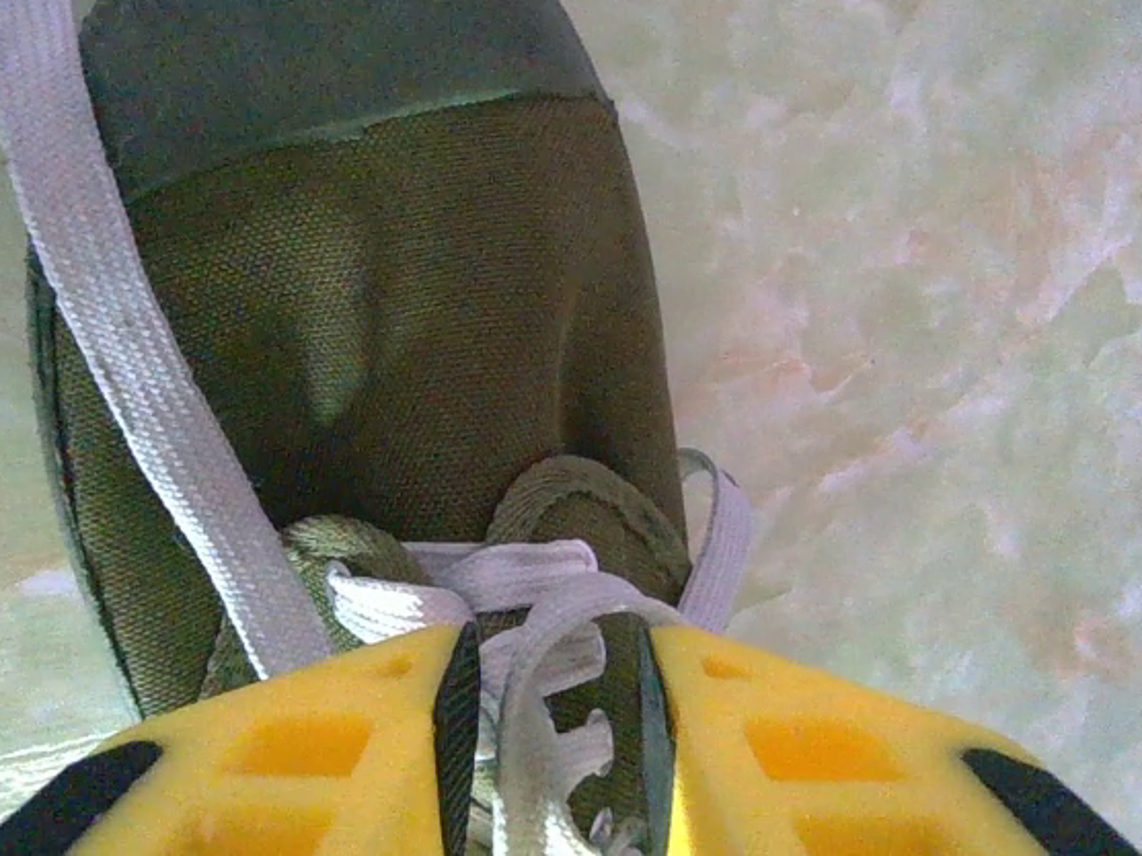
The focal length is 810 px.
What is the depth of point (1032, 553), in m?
0.254
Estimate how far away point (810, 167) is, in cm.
19.8
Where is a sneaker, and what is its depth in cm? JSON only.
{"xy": [354, 403], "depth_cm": 12.0}
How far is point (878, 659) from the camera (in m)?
0.230
